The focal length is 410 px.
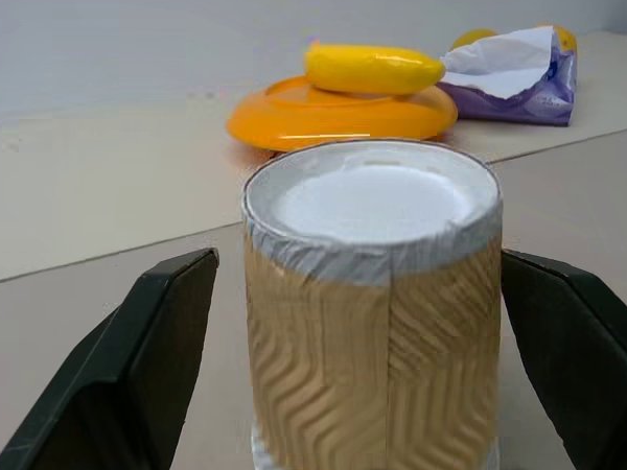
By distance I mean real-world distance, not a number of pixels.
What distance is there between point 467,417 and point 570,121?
36.3 cm

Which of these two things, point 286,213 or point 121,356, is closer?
point 121,356

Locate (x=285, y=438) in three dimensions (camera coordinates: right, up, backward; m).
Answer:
(-0.006, -0.044, -0.089)

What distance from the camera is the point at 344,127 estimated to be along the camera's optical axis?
281 mm

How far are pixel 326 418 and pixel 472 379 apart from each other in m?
0.030

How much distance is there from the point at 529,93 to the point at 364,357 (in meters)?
0.355

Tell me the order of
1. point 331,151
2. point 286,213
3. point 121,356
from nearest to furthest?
point 121,356 → point 286,213 → point 331,151

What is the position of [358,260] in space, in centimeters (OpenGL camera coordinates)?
(0.8, -0.4, -6.9)

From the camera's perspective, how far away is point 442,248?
0.069 meters

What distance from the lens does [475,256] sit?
74mm

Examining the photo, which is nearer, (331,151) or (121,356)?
(121,356)

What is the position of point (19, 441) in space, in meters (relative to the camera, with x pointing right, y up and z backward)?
(-0.038, -0.026, -0.052)

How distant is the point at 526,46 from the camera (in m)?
0.340

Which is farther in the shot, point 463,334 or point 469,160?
point 469,160

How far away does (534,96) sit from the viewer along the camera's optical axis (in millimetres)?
347

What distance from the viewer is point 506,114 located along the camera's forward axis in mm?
362

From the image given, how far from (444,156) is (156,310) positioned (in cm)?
7.2

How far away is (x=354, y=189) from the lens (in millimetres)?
93

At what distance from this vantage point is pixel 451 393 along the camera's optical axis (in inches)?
3.08

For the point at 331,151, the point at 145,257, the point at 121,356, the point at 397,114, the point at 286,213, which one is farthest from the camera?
the point at 397,114

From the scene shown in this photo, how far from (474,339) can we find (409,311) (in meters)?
0.017

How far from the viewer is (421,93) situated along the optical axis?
307 millimetres

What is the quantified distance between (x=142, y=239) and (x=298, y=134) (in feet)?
0.403
